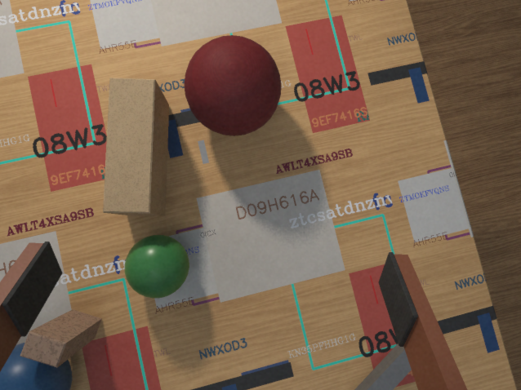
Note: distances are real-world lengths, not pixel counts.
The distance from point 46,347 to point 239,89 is 187 millimetres.
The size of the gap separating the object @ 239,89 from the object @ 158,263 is 79 millimetres.
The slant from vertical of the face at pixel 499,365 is 90 degrees.
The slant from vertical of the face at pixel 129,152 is 90 degrees.
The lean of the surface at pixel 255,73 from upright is 66 degrees.
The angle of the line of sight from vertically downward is 6 degrees.
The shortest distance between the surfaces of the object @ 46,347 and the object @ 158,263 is 37 millimetres.
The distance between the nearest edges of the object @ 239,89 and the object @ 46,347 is 155 millimetres.
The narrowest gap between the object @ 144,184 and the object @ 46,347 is 76 millimetres.
